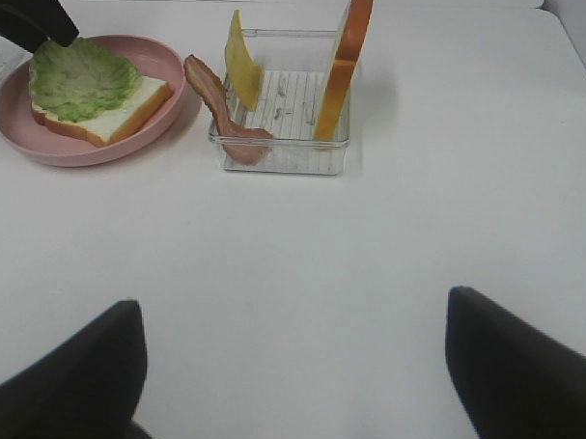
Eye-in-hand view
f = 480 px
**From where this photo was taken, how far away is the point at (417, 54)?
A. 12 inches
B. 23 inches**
B.

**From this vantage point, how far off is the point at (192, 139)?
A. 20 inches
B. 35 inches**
A.

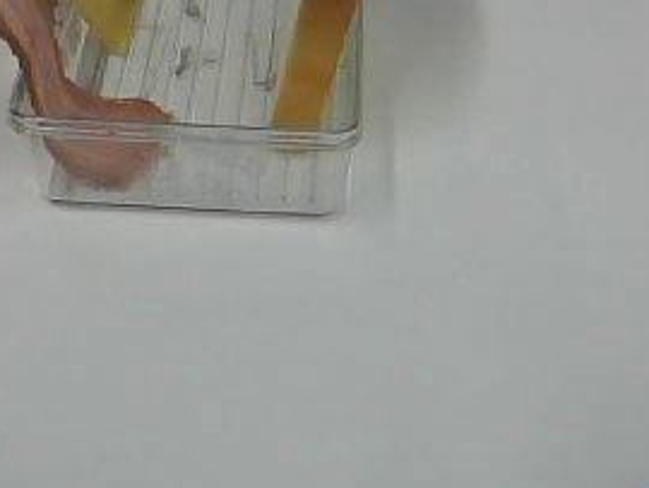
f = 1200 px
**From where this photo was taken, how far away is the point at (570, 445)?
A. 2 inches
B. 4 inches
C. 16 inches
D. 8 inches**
C.

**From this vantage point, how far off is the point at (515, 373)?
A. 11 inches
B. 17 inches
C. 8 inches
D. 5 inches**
B.

